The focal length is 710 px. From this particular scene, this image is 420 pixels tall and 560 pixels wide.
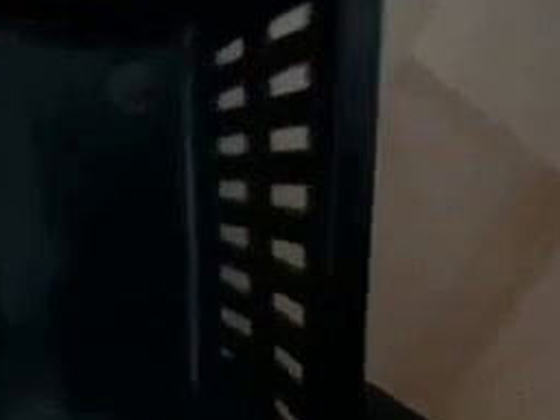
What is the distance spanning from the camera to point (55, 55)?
0.11m

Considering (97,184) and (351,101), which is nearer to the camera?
(351,101)

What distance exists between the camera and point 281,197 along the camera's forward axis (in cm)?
9.2

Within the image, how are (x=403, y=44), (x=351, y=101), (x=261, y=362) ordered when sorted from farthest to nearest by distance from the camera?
1. (x=403, y=44)
2. (x=261, y=362)
3. (x=351, y=101)

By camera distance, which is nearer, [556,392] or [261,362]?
[261,362]

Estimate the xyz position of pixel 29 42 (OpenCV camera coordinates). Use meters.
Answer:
(-0.040, -0.027, 0.113)

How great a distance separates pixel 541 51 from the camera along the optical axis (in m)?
0.14

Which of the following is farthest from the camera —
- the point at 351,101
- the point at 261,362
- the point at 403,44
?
the point at 403,44

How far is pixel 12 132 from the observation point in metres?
0.11

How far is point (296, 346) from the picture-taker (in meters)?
0.09

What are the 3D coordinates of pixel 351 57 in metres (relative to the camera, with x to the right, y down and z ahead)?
(0.007, -0.015, 0.071)

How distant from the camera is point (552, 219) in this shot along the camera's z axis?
0.454ft

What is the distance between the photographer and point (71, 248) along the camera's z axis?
0.12 m

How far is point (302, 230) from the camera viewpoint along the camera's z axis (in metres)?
0.08

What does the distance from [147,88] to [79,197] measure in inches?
0.84

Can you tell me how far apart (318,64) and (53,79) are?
5.7cm

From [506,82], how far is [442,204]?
0.03 metres

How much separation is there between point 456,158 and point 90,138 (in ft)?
0.21

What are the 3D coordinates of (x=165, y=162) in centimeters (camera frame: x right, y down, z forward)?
(-1.9, -0.8, 11.9)

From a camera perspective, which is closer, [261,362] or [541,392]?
[261,362]

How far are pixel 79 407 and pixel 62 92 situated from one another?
54 millimetres

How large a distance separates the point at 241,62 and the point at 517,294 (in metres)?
0.07

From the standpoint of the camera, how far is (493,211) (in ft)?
0.45
